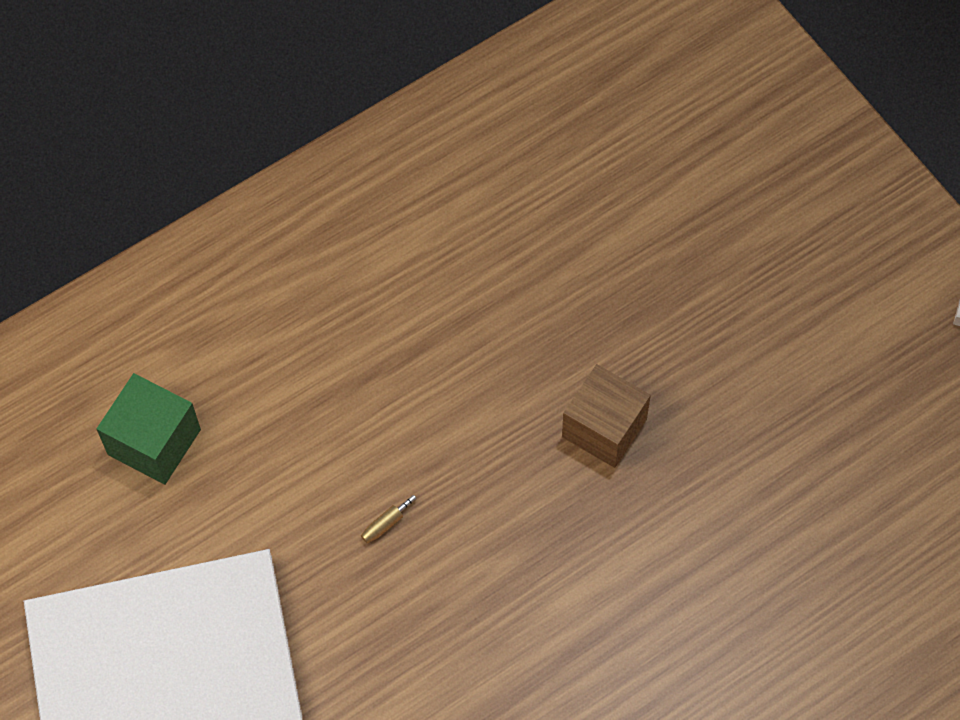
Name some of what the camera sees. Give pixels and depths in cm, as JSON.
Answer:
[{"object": "cube", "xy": [149, 428], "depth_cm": 130.0}]

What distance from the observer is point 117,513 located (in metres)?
1.323

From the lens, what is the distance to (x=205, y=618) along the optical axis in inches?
50.12

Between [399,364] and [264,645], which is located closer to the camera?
[264,645]

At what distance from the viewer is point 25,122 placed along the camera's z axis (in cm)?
223.3

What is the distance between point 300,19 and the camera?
2.282 metres

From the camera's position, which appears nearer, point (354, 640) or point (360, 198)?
point (354, 640)

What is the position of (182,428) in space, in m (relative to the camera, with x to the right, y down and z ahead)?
(-0.180, 0.041, 1.312)

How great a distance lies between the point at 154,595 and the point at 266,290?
21.9 centimetres

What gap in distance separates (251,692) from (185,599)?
0.070 metres

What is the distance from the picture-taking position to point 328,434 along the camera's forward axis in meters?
1.343

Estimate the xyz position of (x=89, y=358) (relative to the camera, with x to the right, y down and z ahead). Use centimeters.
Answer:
(-24.6, -0.1, 136.6)

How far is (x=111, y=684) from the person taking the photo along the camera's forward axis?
1257mm

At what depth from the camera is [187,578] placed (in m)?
1.284

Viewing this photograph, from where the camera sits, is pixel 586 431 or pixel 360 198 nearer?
pixel 586 431

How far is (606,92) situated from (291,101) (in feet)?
2.784

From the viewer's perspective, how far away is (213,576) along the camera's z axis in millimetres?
1284

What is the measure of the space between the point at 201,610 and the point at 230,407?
14.1 cm
